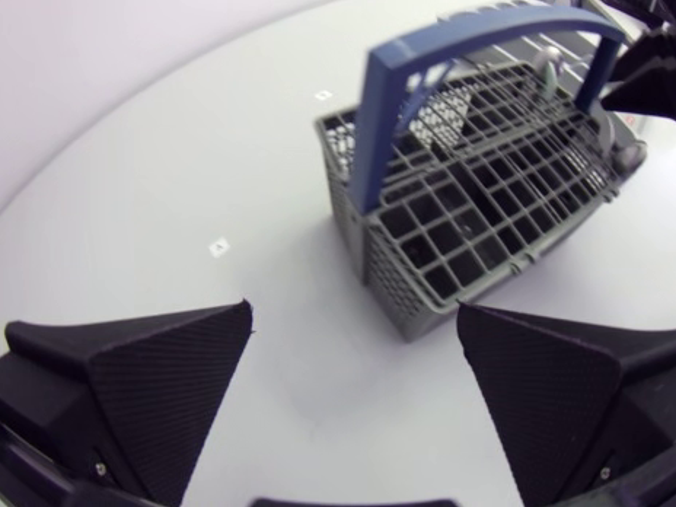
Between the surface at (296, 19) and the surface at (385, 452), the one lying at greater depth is the surface at (296, 19).
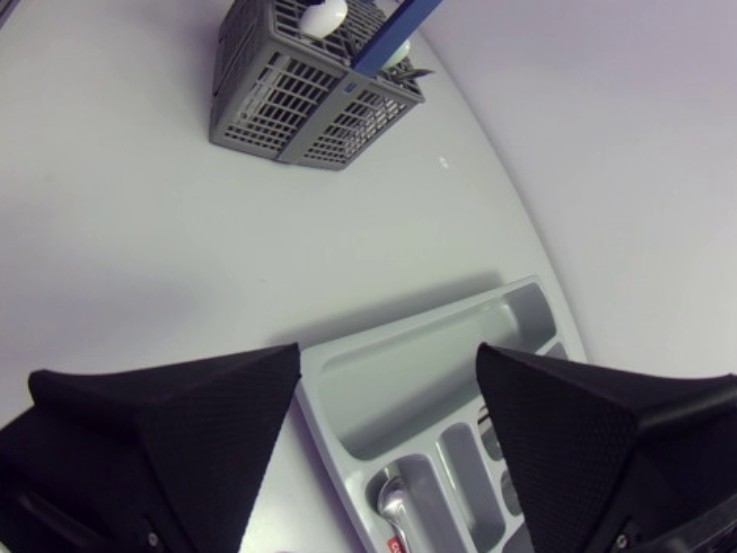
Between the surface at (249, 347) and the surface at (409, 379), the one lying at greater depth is the surface at (409, 379).
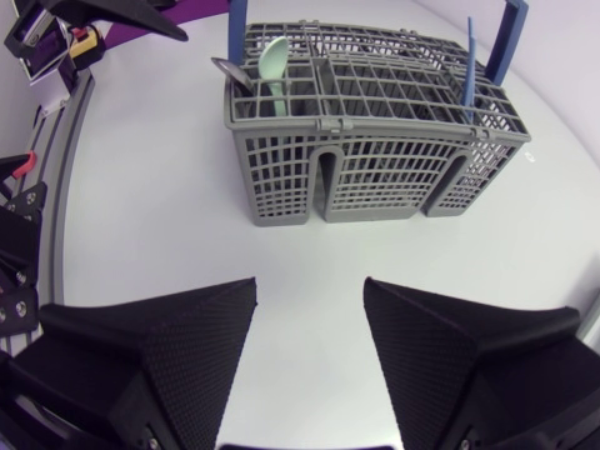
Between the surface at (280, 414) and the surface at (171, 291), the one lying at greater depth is the surface at (171, 291).
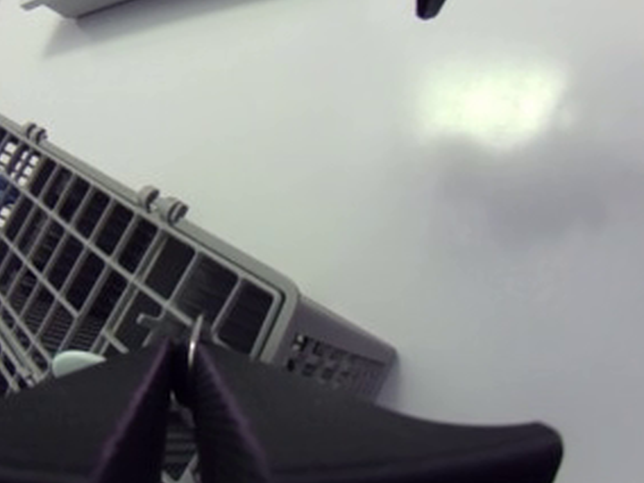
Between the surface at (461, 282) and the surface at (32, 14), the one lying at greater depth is the surface at (32, 14).
